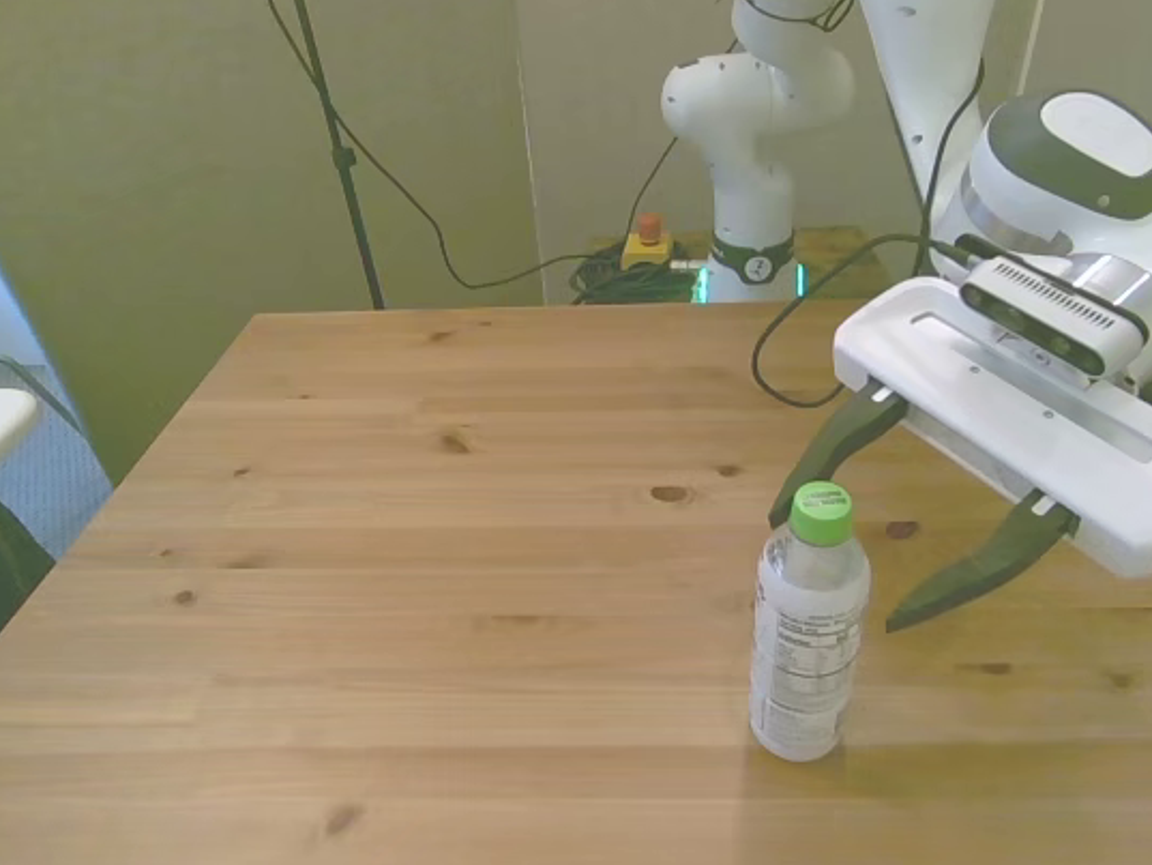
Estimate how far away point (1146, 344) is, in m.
0.43
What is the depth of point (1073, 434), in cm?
41.4
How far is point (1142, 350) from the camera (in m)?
0.42
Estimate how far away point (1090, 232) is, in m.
0.47
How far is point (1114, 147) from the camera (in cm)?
46.4
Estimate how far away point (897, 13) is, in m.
0.62
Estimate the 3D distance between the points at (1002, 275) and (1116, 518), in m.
0.15
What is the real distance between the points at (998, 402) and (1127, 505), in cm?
7.8
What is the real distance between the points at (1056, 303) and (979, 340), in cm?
4.5
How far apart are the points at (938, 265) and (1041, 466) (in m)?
0.14
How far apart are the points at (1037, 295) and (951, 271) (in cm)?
5.3
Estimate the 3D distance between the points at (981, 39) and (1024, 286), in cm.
26.5
